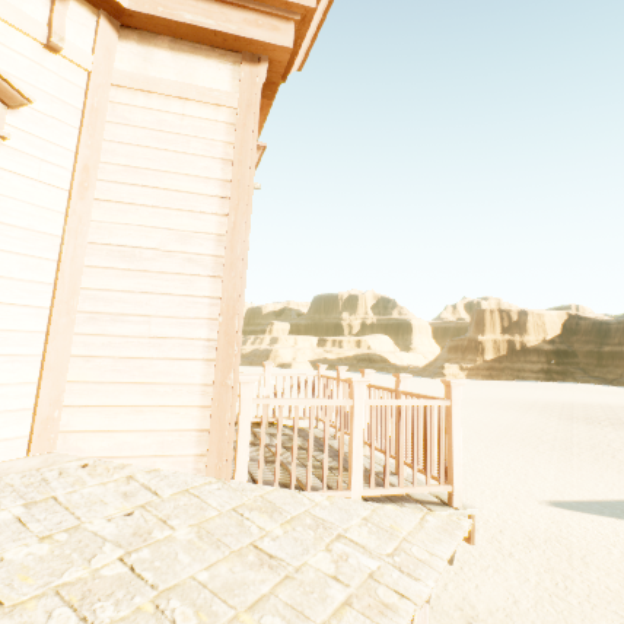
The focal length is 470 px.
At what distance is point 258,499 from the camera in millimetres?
3449

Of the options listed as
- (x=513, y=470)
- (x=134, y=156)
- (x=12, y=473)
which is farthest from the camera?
(x=513, y=470)

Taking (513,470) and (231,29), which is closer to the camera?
(231,29)

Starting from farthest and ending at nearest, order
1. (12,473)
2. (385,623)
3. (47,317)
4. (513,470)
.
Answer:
(513,470) → (47,317) → (12,473) → (385,623)

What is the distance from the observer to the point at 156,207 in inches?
141

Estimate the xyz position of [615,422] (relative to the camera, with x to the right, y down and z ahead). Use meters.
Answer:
(24.85, 8.69, 38.35)

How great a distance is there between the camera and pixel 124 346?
347cm

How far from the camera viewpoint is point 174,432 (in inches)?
139

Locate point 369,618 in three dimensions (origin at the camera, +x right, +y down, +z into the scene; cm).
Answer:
(30, 150, 254)

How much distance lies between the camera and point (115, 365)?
3448 millimetres

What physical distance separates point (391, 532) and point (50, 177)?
3.42m

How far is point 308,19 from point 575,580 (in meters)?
12.4

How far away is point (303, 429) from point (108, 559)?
567 centimetres

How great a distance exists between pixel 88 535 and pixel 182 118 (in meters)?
2.90

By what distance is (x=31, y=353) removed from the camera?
3.16 m

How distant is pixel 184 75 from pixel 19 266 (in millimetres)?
1944

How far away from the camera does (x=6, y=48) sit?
2882 mm

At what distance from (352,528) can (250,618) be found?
1206mm

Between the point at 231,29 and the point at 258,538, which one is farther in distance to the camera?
the point at 231,29

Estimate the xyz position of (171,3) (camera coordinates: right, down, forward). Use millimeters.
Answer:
(-1116, -2455, 3465)

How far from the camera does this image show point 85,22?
333 cm

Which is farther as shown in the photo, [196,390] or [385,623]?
[196,390]

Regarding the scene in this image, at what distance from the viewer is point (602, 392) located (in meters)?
71.5
